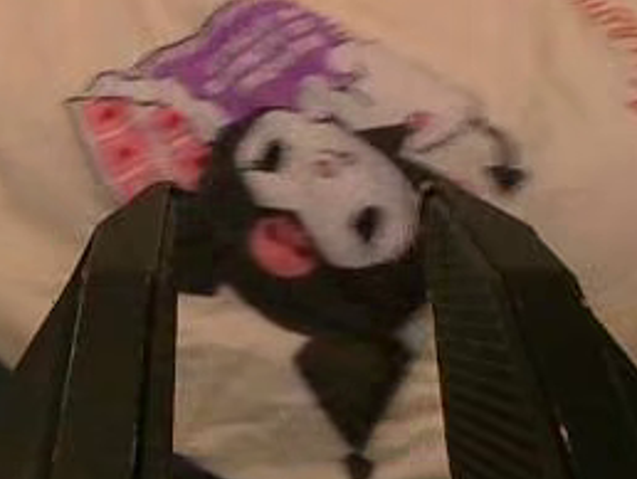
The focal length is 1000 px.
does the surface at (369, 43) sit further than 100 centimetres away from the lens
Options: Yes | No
No

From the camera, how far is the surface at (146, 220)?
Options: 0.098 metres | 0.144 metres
0.098 metres

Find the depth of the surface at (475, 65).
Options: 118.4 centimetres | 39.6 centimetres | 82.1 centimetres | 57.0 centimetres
57.0 centimetres

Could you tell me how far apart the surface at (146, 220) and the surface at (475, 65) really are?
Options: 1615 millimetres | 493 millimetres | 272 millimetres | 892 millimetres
493 millimetres

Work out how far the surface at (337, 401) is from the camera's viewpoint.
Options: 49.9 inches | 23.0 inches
23.0 inches

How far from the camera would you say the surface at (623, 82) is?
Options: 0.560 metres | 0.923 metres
0.560 metres

